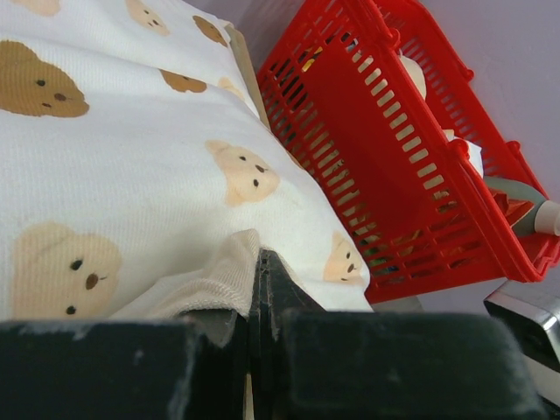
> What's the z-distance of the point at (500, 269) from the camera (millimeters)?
about 387 millimeters
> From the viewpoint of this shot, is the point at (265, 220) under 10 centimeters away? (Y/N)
N
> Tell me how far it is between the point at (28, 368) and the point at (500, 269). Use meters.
about 0.434 meters
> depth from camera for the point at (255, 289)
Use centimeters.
about 10.0 centimeters
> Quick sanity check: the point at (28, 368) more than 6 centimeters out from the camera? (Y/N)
N
